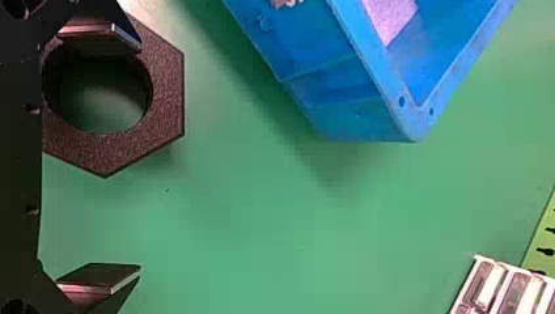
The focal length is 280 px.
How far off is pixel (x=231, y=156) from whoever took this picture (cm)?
24.1 centimeters
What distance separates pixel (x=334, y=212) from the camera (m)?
0.301 meters
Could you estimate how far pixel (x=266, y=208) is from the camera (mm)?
260 millimeters
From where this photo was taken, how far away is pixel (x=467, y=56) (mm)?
226 millimeters
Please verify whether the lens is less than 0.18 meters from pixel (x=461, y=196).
no
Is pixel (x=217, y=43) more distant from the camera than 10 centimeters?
yes
